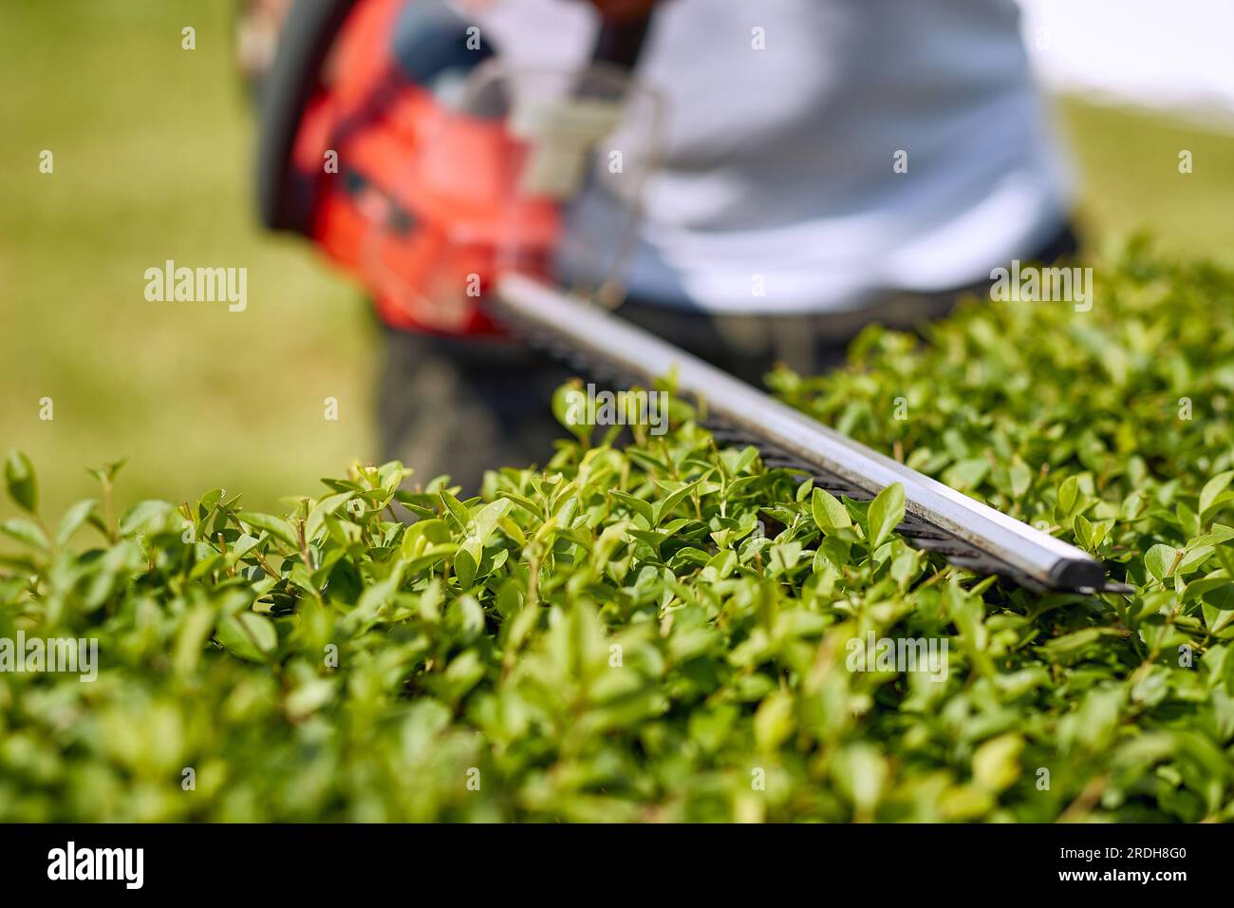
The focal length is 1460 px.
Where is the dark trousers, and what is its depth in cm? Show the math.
Position in the image: (521, 381)
Opposite edges: (378, 420), (1074, 252)
Span in pixels = √((1074 − 378)² + (420 − 252)²) = 716 px
Physical span ≈ 44.0 cm
Distance from the camera = focal length × physical span ÷ span in pixels = 1460 × 44.0 ÷ 716 = 89.7 cm
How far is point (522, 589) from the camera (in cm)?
48.0
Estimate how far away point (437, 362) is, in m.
0.882
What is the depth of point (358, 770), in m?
0.426
